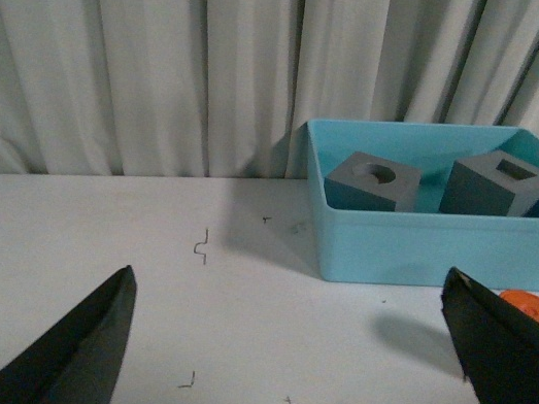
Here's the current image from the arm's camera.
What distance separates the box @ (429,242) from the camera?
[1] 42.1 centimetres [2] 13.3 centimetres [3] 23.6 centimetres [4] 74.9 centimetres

1

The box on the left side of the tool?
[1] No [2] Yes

1

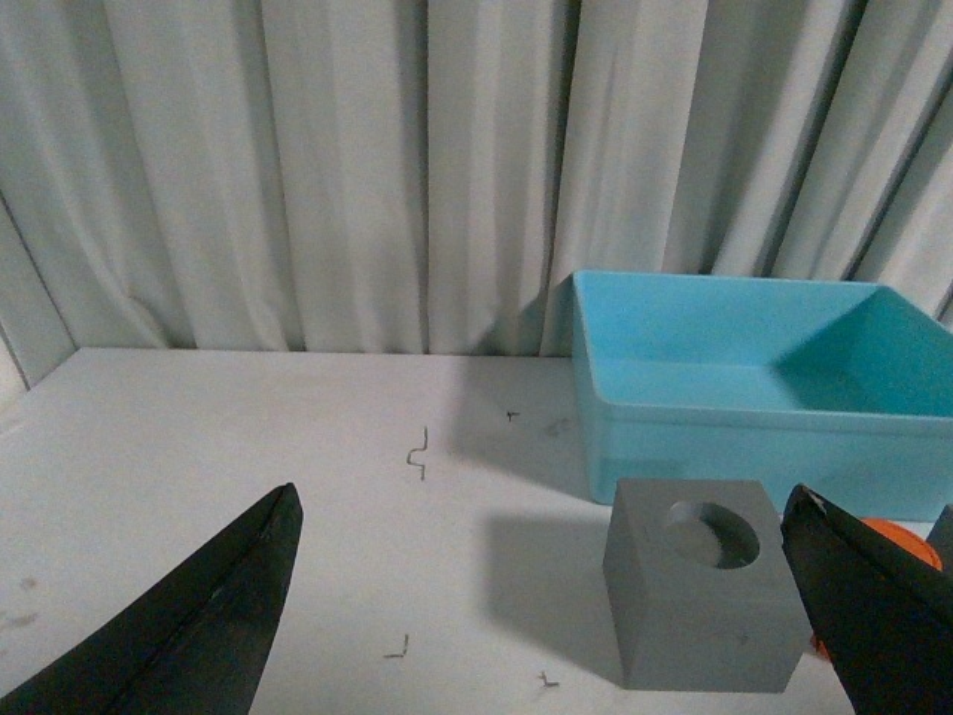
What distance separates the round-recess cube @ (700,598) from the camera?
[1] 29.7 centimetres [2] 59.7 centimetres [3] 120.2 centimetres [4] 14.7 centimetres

1

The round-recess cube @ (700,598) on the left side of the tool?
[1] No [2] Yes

1

